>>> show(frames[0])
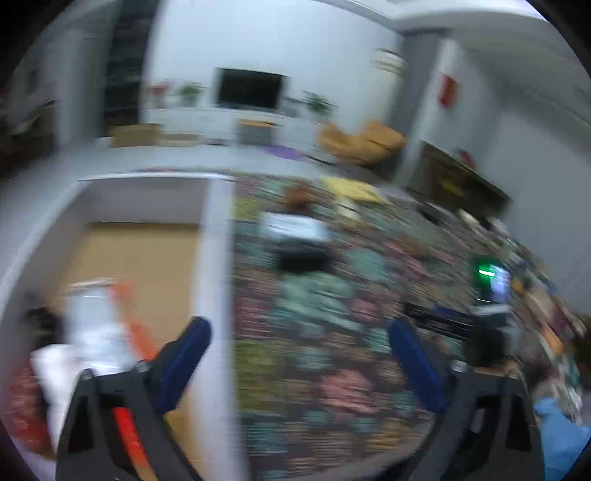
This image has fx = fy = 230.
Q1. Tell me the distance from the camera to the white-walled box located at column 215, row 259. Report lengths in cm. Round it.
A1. About 21 centimetres.

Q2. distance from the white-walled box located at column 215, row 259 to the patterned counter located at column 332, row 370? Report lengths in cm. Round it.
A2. approx 19 centimetres

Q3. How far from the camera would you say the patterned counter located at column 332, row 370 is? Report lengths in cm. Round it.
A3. About 26 centimetres from the camera.

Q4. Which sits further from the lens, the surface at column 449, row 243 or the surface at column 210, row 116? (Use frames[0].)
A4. I'd go with the surface at column 210, row 116.

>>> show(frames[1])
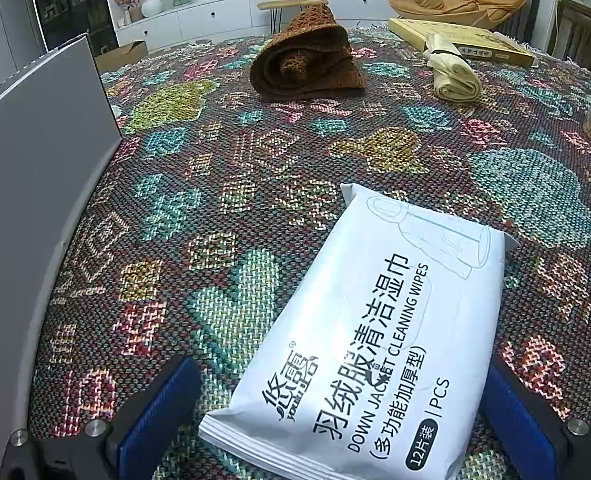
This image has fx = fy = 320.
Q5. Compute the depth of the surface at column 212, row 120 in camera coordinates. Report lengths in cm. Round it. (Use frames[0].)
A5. Looks like 228 centimetres.

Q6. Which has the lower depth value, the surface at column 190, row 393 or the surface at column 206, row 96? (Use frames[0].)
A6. It looks like the surface at column 190, row 393 is nearer.

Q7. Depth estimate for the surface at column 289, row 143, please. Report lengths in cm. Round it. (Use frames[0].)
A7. Roughly 267 centimetres.

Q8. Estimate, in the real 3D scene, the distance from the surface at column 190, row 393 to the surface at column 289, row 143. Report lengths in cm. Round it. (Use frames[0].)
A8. Close to 293 centimetres.

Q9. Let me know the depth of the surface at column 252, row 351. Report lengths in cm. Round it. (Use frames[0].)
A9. That's 26 centimetres.

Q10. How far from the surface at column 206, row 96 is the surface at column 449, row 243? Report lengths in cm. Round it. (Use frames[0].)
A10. About 291 centimetres.

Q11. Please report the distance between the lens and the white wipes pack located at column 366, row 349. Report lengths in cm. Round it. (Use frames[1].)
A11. 9 centimetres.

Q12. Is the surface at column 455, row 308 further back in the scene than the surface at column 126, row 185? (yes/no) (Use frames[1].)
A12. no

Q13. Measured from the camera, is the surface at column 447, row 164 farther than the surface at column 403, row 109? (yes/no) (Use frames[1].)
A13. no

